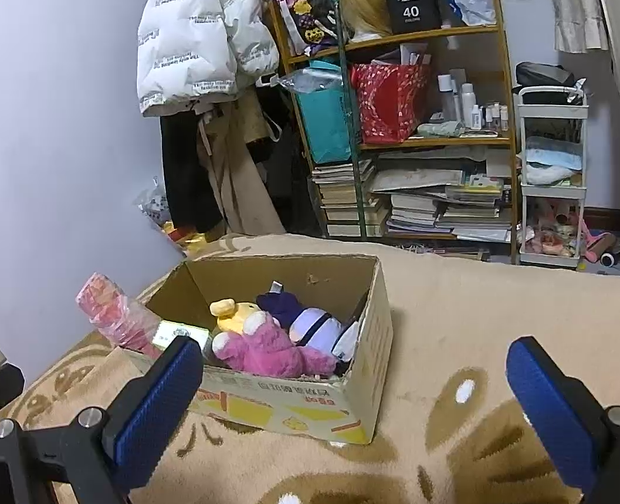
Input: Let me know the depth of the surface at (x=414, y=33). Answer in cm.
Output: 84.9cm
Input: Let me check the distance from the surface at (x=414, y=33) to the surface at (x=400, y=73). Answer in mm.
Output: 130mm
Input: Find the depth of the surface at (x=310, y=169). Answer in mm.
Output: 1234mm
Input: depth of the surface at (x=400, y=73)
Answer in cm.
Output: 92.6cm
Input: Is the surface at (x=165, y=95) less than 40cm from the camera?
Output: no
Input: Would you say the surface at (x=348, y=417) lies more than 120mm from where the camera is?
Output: yes
